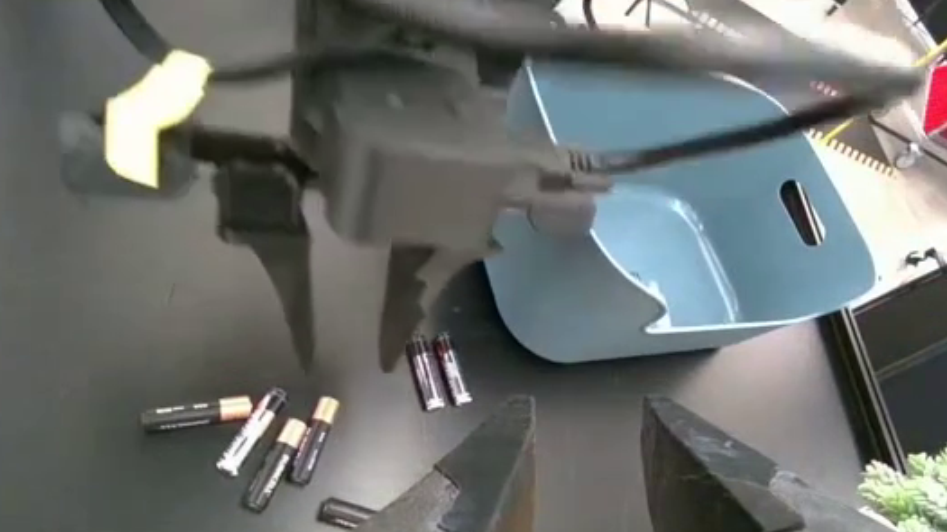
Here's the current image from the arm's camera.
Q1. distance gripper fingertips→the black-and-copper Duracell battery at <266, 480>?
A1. 0.205 metres

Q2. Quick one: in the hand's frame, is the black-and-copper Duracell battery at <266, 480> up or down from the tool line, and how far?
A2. 0.102 metres down

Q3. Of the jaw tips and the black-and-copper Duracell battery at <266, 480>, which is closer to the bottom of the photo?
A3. the black-and-copper Duracell battery at <266, 480>

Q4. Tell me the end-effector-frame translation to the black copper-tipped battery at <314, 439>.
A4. 0.113 metres to the left, then 0.094 metres down, then 0.146 metres forward

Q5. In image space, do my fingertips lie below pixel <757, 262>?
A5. yes

